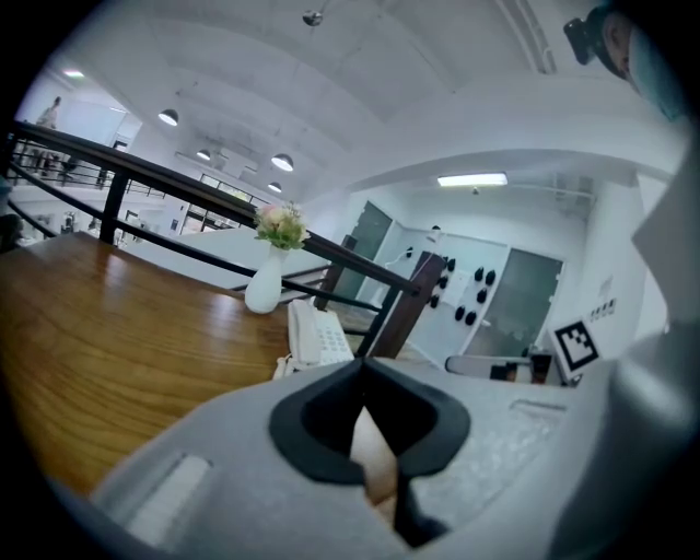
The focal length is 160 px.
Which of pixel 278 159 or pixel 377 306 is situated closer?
pixel 377 306

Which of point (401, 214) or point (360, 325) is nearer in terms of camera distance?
point (360, 325)

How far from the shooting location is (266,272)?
0.505 m

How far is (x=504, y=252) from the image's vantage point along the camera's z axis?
2534mm

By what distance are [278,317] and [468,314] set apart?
3.370 meters

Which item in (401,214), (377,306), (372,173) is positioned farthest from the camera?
(401,214)

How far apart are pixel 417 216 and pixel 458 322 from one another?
2.958m

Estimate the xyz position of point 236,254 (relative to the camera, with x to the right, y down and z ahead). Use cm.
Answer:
(-145.5, -30.2, 173.2)

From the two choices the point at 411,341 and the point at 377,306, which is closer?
the point at 377,306

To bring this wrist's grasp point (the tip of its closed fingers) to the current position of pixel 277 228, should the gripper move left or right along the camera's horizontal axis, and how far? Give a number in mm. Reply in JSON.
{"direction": "left", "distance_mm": 231}

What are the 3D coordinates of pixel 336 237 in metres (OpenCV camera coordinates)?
(-0.454, -0.927, 3.610)

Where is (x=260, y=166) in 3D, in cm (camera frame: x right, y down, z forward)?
(-295.3, -347.3, 407.6)

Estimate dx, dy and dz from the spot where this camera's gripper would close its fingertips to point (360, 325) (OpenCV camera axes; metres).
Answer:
(0.073, 0.935, 3.312)

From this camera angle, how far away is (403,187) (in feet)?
13.254

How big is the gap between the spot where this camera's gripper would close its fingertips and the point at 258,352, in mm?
387

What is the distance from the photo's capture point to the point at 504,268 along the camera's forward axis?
2.492m

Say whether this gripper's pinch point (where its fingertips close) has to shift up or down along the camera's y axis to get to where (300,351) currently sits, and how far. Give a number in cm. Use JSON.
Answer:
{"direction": "down", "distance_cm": 12.7}

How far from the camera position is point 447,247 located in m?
3.506

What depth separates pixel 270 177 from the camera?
14.578 ft

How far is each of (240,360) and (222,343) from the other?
0.066 meters

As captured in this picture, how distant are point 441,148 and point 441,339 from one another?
3258 mm

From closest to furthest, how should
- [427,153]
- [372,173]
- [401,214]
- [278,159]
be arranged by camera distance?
1. [427,153]
2. [372,173]
3. [278,159]
4. [401,214]

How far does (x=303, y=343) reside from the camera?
1.288 feet

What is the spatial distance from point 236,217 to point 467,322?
360.9 centimetres

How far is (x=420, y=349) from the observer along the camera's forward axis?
3325mm

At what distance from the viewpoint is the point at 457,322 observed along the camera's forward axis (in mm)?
2929

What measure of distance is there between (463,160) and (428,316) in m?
3.025
